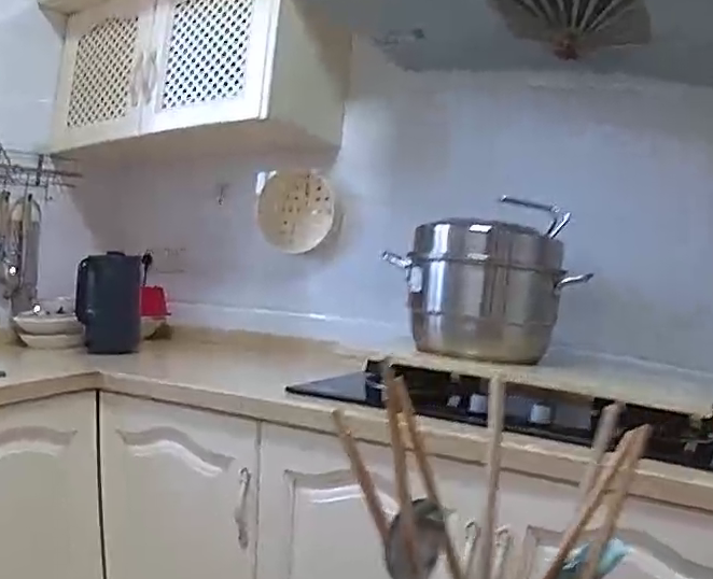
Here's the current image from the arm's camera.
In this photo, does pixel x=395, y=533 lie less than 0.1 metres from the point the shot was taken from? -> no
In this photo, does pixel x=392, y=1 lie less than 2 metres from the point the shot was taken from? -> yes
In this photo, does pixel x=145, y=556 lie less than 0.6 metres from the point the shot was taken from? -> no
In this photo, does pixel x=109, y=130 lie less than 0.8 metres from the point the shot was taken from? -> no
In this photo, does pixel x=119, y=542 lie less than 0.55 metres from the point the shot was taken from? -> no
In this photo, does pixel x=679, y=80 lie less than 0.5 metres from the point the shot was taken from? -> no
